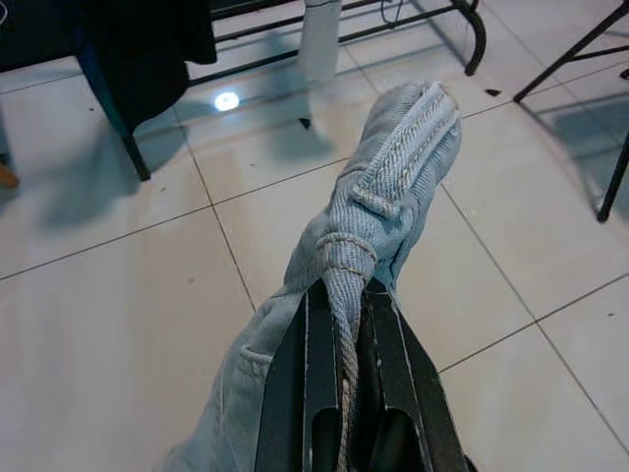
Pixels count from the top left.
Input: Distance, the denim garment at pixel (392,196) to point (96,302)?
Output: 35.2 inches
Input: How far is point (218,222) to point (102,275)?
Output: 10.7 inches
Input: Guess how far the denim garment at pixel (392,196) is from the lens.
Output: 4.1 inches
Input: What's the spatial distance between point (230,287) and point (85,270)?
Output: 12.5 inches
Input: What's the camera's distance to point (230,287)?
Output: 34.1 inches
